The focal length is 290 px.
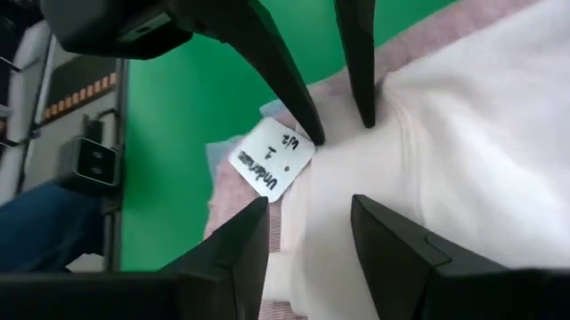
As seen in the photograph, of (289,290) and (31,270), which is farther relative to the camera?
(31,270)

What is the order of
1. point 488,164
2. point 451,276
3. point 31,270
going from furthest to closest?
point 31,270
point 488,164
point 451,276

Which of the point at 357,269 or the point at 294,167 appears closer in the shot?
the point at 357,269

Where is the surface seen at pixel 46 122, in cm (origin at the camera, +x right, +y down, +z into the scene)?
(-120.6, -19.4, 144.8)

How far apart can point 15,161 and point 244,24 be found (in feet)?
6.192

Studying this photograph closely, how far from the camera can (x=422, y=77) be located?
0.397ft

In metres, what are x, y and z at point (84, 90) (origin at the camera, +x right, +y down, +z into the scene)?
(-0.979, -0.344, 1.397)

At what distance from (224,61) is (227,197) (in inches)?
8.41

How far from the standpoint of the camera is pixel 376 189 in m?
0.113

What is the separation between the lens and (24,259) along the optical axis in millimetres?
479

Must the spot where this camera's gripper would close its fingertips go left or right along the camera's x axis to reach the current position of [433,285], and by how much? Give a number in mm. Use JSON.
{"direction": "right", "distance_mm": 20}

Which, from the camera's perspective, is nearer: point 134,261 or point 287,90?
point 287,90

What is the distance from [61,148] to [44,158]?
1429 mm

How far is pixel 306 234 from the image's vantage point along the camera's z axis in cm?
12.0

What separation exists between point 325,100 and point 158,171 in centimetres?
21.0

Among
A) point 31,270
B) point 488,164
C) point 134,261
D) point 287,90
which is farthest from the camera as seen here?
point 31,270

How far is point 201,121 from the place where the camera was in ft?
0.963

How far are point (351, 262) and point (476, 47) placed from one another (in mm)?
101

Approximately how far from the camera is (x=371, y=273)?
0.087m

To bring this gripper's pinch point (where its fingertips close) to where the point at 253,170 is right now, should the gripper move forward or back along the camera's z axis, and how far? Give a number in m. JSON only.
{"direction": "forward", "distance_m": 0.039}

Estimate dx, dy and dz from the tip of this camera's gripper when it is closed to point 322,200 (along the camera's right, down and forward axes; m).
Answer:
(0.006, -0.001, 0.014)

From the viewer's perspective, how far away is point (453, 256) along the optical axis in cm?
6.0

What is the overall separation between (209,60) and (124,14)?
0.222 m

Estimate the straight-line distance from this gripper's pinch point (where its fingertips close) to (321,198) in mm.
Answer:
15

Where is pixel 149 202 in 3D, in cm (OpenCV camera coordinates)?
(-13.0, 4.0, 27.6)

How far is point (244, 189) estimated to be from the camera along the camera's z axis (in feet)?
0.473

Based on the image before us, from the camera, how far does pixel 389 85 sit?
12.6 centimetres
